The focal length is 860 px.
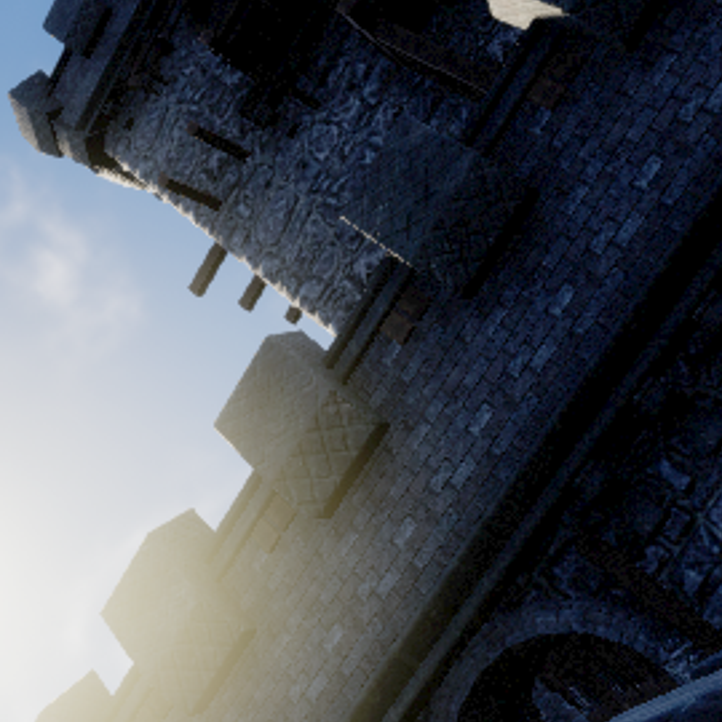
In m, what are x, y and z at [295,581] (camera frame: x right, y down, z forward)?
(-0.80, 2.57, 10.11)

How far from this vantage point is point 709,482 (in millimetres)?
8335

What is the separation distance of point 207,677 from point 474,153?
6790mm

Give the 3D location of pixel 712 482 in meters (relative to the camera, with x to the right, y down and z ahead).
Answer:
(3.30, 1.13, 8.33)

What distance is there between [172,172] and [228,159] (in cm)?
173

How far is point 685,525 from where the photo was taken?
27.6 feet

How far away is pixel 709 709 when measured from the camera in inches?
141

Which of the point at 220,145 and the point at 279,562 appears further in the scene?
the point at 220,145

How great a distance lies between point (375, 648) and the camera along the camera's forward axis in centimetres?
943

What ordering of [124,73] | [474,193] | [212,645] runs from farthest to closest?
[124,73], [212,645], [474,193]

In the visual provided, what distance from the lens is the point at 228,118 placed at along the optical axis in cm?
1892

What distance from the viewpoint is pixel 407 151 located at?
374 inches

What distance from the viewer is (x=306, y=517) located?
10.2 m

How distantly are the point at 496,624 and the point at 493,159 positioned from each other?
501 cm

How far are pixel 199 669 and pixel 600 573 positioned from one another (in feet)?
15.9

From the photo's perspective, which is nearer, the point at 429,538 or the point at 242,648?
the point at 429,538

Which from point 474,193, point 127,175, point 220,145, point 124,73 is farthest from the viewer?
point 127,175

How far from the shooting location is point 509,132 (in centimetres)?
944

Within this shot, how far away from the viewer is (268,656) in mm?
10158

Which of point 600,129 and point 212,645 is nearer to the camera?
point 600,129

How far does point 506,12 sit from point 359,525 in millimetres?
6183

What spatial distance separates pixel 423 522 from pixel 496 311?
2.40 m

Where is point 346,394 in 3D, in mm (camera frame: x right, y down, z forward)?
(-191, 355, 9731)
